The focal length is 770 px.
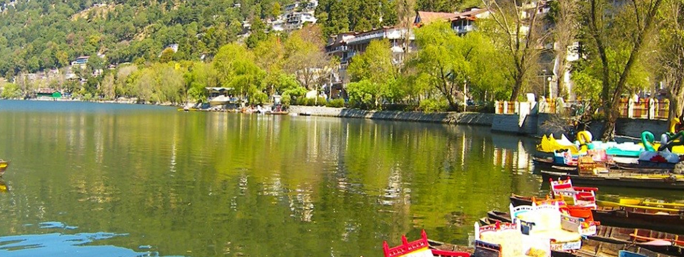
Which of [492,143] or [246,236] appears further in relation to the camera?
[492,143]

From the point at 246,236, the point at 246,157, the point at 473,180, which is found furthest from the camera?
the point at 246,157

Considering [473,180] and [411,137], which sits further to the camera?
[411,137]

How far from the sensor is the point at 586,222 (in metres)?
19.7

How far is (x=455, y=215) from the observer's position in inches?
997

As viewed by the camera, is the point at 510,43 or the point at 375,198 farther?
the point at 510,43

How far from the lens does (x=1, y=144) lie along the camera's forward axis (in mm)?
49254

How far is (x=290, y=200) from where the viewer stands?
2758 cm

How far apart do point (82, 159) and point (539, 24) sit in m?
48.4

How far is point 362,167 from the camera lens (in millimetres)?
39544

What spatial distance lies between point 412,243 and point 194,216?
1087cm

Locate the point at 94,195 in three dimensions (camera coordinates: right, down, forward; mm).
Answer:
(-8932, 2434, 27278)

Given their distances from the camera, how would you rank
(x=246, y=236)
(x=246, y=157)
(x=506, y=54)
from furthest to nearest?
(x=506, y=54) → (x=246, y=157) → (x=246, y=236)

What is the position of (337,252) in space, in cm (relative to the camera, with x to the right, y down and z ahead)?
(-11, 308, 1930)

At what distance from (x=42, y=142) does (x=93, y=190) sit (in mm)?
24865

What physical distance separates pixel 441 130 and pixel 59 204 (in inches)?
2084

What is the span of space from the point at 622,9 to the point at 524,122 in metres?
12.0

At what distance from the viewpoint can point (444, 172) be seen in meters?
37.8

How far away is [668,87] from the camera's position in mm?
63210

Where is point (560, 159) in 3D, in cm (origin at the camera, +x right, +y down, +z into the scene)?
(1032, 147, 3756)

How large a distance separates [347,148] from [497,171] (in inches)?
581

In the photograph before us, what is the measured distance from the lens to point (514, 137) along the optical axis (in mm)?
65398

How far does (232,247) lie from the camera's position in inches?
770
